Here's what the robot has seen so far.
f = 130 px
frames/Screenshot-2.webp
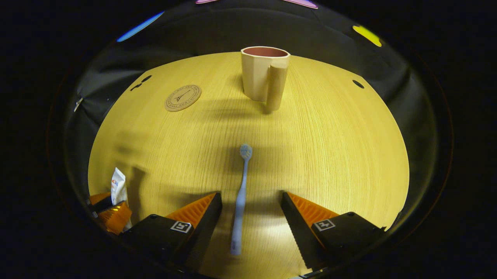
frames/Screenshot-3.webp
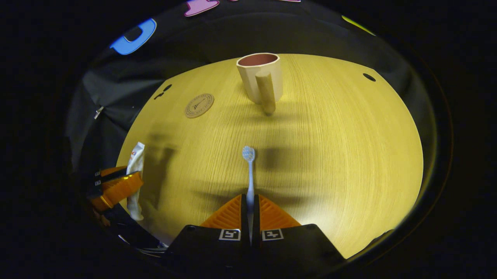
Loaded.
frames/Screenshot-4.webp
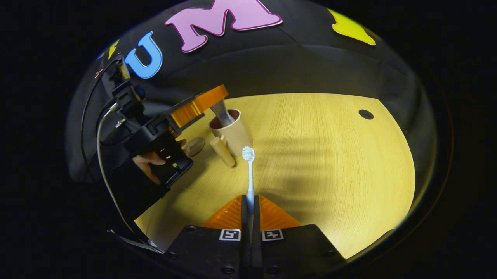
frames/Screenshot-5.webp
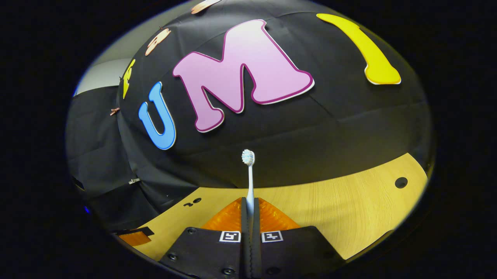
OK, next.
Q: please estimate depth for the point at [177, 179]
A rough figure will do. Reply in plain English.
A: 701 millimetres or so.
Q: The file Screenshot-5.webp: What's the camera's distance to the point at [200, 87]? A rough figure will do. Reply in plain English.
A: Around 312 millimetres.
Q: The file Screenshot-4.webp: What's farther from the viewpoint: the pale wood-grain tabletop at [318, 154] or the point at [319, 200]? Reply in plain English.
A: The pale wood-grain tabletop at [318, 154] is more distant.
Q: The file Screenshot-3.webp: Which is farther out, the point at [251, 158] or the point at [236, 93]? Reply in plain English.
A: I think the point at [236, 93].
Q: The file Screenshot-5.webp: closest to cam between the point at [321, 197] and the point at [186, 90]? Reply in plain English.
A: The nearer one is the point at [321, 197].
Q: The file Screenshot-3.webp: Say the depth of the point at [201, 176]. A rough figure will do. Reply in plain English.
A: 202 millimetres or so.
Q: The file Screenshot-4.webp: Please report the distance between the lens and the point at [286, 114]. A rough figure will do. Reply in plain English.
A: It's roughly 359 millimetres from the lens.
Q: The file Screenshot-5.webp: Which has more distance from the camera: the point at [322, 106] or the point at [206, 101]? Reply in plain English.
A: The more distant is the point at [206, 101].
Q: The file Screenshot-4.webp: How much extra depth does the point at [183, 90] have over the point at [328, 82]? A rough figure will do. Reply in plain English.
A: About 211 millimetres.
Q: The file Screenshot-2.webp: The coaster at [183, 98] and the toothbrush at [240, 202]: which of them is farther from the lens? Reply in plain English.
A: The coaster, by depth.
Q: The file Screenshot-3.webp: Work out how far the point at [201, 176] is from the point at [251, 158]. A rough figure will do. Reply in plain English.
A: Best guess: 98 millimetres.
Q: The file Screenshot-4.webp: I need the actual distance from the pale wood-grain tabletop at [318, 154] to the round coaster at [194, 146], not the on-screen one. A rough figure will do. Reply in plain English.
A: They're about 363 millimetres apart.
